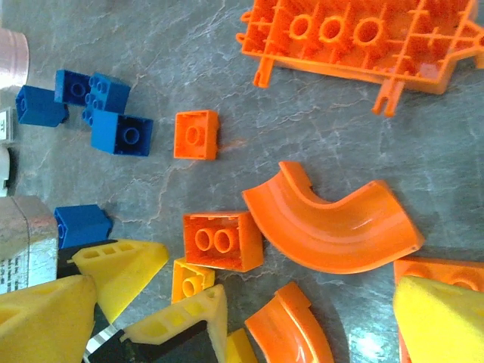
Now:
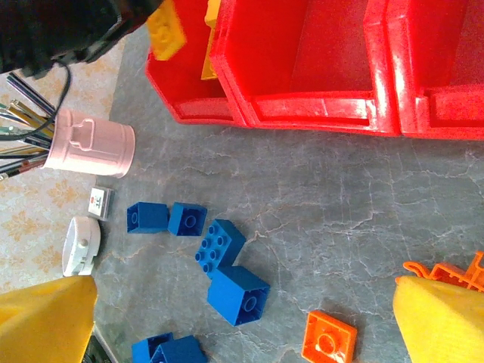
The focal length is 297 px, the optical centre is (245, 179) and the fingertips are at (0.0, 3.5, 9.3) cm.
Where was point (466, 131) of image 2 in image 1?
out of view
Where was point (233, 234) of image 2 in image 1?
[116, 84]
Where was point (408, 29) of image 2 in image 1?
out of view
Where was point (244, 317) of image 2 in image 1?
[126, 148]
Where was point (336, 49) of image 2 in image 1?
out of view
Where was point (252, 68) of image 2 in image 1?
out of view
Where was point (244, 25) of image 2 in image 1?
out of view
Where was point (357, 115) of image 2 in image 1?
out of view
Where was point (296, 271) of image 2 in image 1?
[171, 92]
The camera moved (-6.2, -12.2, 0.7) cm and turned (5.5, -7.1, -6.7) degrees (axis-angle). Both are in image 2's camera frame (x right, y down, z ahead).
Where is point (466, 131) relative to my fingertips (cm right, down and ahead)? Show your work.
Same point in image 1: out of view, so can't triangulate
Depth ≈ 14.0 cm
Right of the camera ≈ 10.6 cm
Down from the camera ≈ -2.3 cm
Offset = (right, down, depth) − fingertips = (10.6, -2.3, 14.0) − (0.0, 3.5, 9.3) = (10.6, -5.8, 4.7) cm
Between the fingers? no
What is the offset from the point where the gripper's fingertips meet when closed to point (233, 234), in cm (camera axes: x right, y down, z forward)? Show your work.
Same point in image 1: (116, 84)
Lens distortion: small
Corrected for the turn = (116, 84) rotated by (-5.5, 7.1, 6.7) degrees = (170, 107)
Parallax in y = 107 − 234 = -127 px
Pixels from centre = 107 − 179 = -72 px
Depth = (focal length × move down − pixels from centre × move ahead) ÷ parallax = (297 × (-12.2) − (-72) × 0.7) ÷ (-127) = (-3623.4 − (-50.4)) ÷ (-127) = -3573 ÷ (-127) = 28.1 cm
Right of the camera = (x − centre x) × depth ÷ focal length = (233 − 245) × 28.1 ÷ 297 = -1.1 cm
Down from the camera = (y − centre y) × depth ÷ focal length = (234 − 179) × 28.1 ÷ 297 = 5.2 cm
Offset = (right, down, depth) − fingertips = (-1.1, 5.2, 28.1) − (0.0, 3.5, 9.3) = (-1.1, 1.7, 18.8) cm
Between the fingers? no
